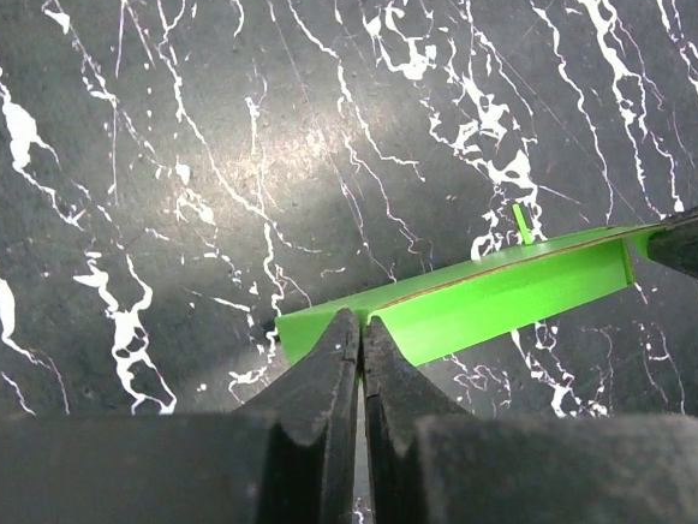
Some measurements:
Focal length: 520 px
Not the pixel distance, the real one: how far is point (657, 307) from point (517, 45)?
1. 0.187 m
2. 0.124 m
1

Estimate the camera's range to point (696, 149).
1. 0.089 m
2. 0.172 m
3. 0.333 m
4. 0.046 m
3

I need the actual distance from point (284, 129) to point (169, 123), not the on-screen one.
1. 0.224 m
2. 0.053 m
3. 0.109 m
2

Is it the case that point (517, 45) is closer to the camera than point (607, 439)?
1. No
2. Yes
1

